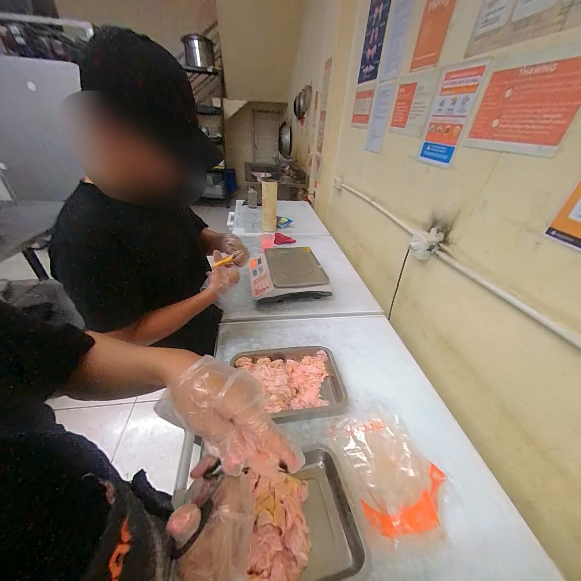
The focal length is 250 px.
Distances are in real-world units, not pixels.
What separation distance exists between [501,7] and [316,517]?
1.312m

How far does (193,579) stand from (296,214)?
1.928 m

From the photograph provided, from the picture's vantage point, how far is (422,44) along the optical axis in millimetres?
959

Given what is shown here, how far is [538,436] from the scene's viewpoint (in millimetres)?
629

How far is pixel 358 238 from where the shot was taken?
1.514m

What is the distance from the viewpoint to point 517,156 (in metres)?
0.656

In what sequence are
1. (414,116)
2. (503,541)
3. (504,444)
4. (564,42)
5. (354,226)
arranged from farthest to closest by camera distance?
(354,226), (414,116), (504,444), (564,42), (503,541)

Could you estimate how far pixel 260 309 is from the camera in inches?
39.72

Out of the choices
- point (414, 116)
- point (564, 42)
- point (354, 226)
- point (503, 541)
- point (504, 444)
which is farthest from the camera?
point (354, 226)

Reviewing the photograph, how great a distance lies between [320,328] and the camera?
939 mm

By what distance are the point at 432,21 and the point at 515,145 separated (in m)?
0.640

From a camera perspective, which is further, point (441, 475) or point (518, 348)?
point (518, 348)

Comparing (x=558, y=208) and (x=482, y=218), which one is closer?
(x=558, y=208)

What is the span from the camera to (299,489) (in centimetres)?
50.4

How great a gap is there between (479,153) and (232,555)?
3.495ft

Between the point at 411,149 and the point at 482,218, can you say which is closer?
the point at 482,218

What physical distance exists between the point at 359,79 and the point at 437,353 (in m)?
1.683

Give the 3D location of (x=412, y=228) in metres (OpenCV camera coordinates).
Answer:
(0.522, -0.265, 1.059)

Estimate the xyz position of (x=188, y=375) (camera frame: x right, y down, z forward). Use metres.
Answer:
(-0.107, 0.090, 0.260)

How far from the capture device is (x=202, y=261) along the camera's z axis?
2.970ft

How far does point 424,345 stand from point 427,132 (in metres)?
0.838

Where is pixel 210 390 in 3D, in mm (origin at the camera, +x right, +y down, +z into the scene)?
(-83, 104, 256)

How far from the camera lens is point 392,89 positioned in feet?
3.789
